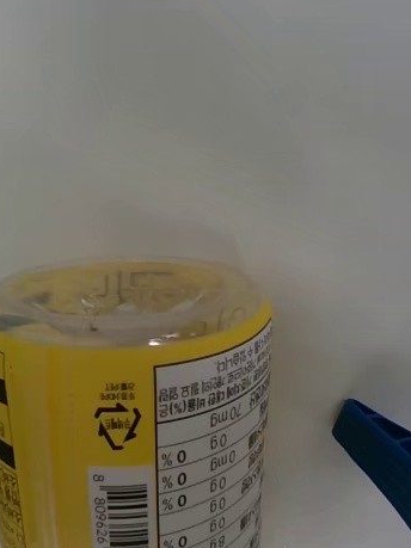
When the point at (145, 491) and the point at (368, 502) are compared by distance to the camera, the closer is the point at (145, 491).
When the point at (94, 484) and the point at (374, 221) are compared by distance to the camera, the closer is the point at (94, 484).
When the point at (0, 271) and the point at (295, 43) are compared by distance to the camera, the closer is the point at (295, 43).
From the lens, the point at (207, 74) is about 11.9 cm away.
